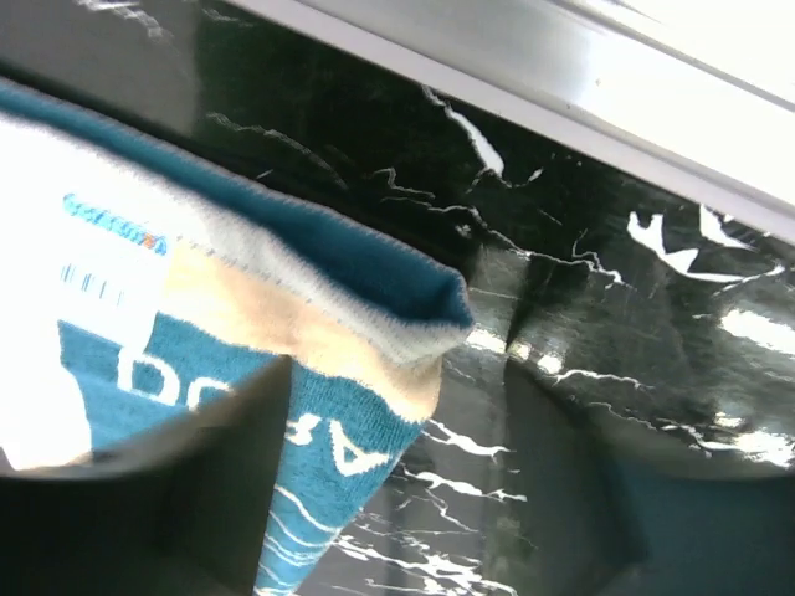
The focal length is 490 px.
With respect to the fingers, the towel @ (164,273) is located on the left.
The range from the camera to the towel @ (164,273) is fourteen centimetres.
